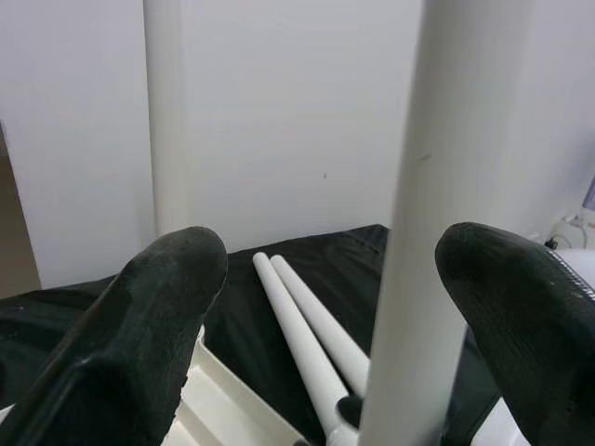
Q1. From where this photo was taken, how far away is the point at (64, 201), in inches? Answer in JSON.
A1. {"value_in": 18}

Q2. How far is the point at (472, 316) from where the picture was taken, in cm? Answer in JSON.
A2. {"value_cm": 8}

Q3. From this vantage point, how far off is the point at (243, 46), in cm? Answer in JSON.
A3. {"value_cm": 54}

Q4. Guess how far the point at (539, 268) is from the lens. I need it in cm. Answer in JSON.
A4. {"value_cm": 7}

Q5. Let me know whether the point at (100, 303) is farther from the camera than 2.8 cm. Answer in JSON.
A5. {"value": true}

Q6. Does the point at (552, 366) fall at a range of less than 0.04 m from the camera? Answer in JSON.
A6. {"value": false}

